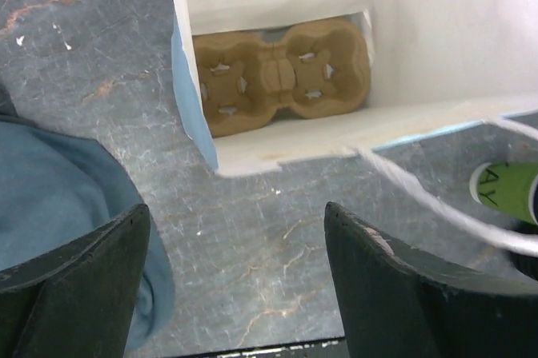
Query: From the camera's view, to reach the bag at 468,34, which way must the brown cup carrier at 303,73 travel horizontally? Return JSON.
Result: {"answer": "right"}
Query: The brown cup carrier at 303,73 is fixed. To meet it, should the bag at 468,34 go farther from the camera or closer to the camera? Reply with one of those two words. Return JSON.
Result: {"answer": "farther"}
